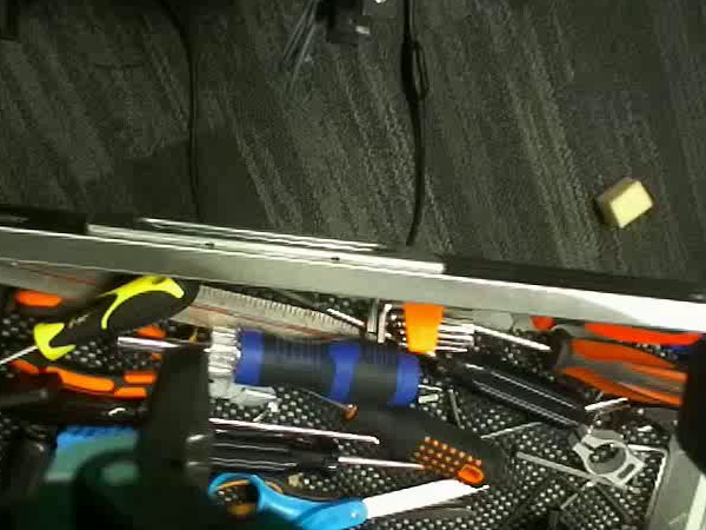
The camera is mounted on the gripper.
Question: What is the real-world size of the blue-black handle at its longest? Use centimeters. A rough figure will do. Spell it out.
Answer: Twelve centimetres.

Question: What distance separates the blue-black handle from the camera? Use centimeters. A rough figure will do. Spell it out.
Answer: Fifty-three centimetres.

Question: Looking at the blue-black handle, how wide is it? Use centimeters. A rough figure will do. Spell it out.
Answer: Four centimetres.

